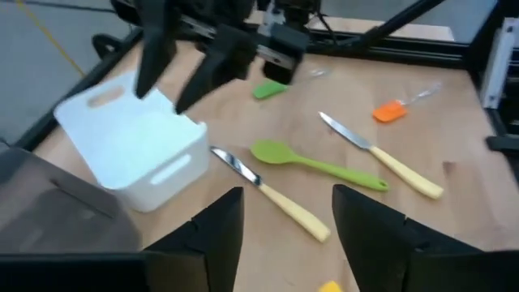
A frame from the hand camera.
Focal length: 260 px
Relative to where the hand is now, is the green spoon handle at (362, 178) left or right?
That's right.

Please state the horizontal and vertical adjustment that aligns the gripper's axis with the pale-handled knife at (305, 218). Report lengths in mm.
Shift 43 mm to the right and 136 mm down.

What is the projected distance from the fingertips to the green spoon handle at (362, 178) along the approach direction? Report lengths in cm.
23.0 cm in the pointing direction.

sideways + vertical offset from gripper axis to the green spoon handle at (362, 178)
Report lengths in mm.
In the gripper's frame, pointing the fingers straight at the green spoon handle at (362, 178) calls for a shift of 129 mm to the right and 107 mm down.

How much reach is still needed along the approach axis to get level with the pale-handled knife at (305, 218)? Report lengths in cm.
Something like 17.9 cm.

